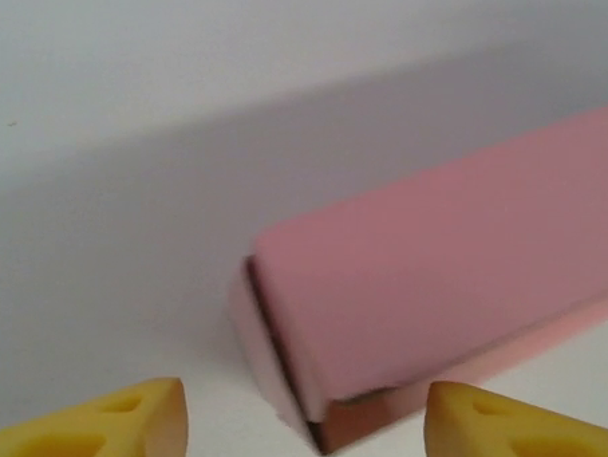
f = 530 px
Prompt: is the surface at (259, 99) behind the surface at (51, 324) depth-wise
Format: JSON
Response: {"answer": true}

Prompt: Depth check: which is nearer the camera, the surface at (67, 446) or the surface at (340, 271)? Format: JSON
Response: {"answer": "surface at (67, 446)"}

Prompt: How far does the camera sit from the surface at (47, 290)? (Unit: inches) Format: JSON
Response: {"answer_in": 7.2}

